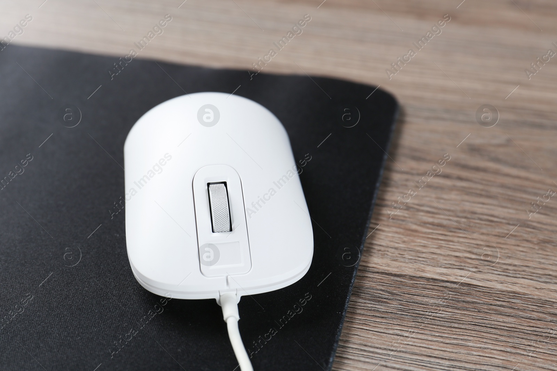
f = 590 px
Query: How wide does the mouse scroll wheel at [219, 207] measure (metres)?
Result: 0.007 metres.
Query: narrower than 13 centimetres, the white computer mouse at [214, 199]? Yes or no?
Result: Yes.
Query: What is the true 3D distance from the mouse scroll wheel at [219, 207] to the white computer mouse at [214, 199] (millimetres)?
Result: 4 millimetres.
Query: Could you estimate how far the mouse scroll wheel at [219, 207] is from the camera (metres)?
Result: 0.229 metres.
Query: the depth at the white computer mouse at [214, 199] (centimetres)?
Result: 23.1 centimetres.
